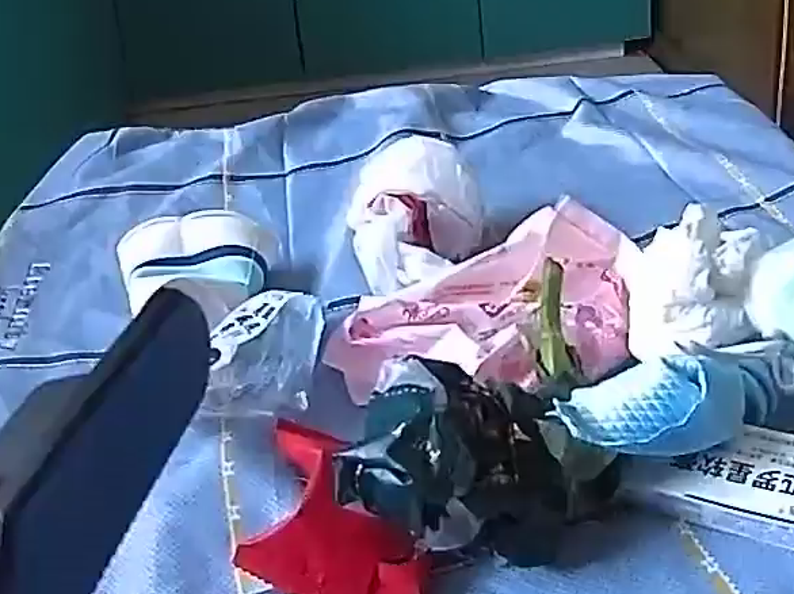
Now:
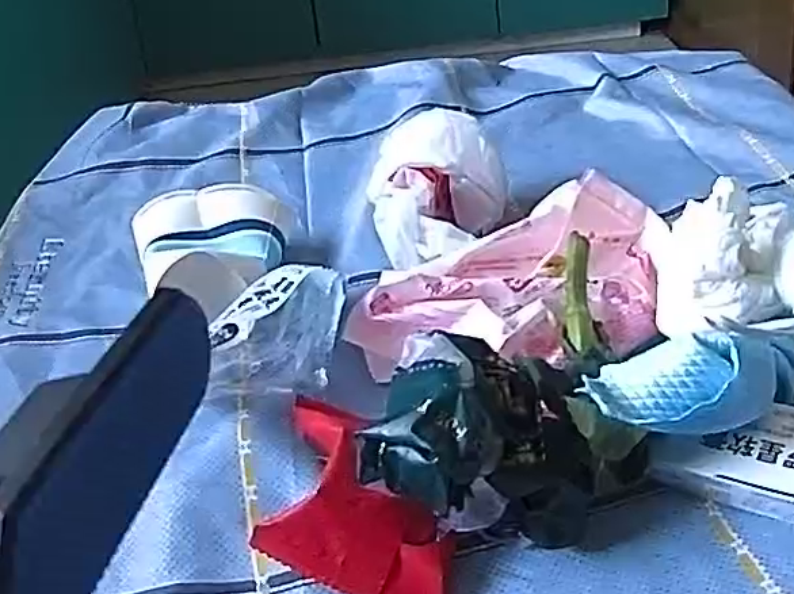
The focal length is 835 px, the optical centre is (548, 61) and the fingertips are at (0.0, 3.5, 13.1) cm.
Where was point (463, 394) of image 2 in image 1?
[437, 418]
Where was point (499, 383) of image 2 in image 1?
[472, 407]
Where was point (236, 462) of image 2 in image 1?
[219, 483]
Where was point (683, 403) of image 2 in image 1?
[652, 426]
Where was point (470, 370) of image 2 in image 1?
[444, 394]
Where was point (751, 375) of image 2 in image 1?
[719, 398]
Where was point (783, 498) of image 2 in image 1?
[752, 518]
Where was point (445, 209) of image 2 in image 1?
[422, 235]
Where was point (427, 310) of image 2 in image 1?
[404, 335]
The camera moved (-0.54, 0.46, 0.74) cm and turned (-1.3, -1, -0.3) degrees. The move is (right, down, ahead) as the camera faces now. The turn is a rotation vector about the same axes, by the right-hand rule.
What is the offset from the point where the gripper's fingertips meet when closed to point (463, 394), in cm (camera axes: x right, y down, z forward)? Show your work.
Match in image 1: (437, 418)
Lens distortion: too large to triangulate
Depth ~ 22.8 cm
Right of the camera ~ -2.5 cm
Down from the camera ~ 9.7 cm
Offset = (right, down, depth) - fingertips = (-2.5, 9.7, 22.8) - (0.0, 3.5, 13.1) = (-2.5, 6.2, 9.7) cm
Between the fingers? no
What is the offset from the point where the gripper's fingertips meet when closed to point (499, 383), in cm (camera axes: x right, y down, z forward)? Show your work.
Match in image 1: (472, 407)
Lens distortion: too large to triangulate
Depth ~ 24.7 cm
Right of the camera ~ -1.5 cm
Down from the camera ~ 10.1 cm
Offset = (right, down, depth) - fingertips = (-1.5, 10.1, 24.7) - (0.0, 3.5, 13.1) = (-1.5, 6.6, 11.6) cm
Between the fingers? no
